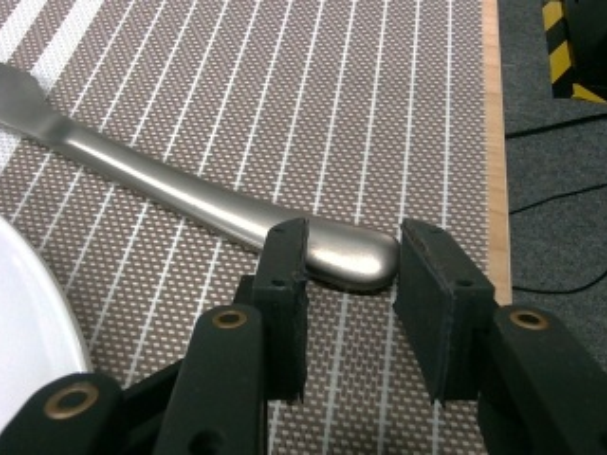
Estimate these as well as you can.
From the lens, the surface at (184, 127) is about 5.5in away.
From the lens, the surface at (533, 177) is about 32.4in away.
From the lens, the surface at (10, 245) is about 4.0in away.
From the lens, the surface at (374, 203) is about 4.9in away.
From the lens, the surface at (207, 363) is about 2.3in away.
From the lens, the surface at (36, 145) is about 5.4in away.
